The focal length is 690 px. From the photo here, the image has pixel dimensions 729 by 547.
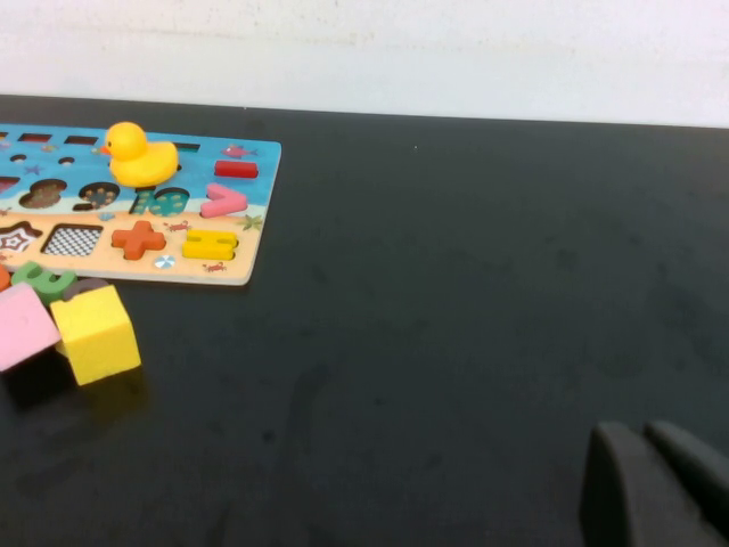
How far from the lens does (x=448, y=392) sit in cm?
35.6

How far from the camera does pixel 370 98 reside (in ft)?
1.89

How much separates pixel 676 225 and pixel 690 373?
5.49 inches

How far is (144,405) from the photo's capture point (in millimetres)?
341

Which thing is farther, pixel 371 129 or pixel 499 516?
pixel 371 129

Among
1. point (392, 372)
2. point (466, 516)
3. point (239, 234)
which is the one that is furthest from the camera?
point (239, 234)

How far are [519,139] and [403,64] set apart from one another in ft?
0.36

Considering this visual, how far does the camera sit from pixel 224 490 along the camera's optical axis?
30.8 cm

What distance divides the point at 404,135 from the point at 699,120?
0.26 meters

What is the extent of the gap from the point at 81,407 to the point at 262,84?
32.5cm

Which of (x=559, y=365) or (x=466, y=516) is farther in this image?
(x=559, y=365)

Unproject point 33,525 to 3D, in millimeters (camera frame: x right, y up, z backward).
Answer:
(-136, -103, -293)

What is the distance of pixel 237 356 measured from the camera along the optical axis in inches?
14.39

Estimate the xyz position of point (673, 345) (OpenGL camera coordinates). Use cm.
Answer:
(18.0, -3.7, -39.3)

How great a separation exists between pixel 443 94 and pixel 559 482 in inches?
13.93

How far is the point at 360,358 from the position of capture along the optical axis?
0.37 metres

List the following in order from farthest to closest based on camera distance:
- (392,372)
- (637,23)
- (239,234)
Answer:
(637,23) > (239,234) > (392,372)

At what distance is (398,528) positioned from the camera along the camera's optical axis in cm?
30.0

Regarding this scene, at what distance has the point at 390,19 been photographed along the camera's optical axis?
0.53 meters

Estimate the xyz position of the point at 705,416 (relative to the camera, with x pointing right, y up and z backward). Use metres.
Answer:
(0.181, -0.070, -0.358)

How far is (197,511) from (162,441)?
0.137 ft

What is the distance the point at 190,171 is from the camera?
485 millimetres

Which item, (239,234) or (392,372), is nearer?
(392,372)
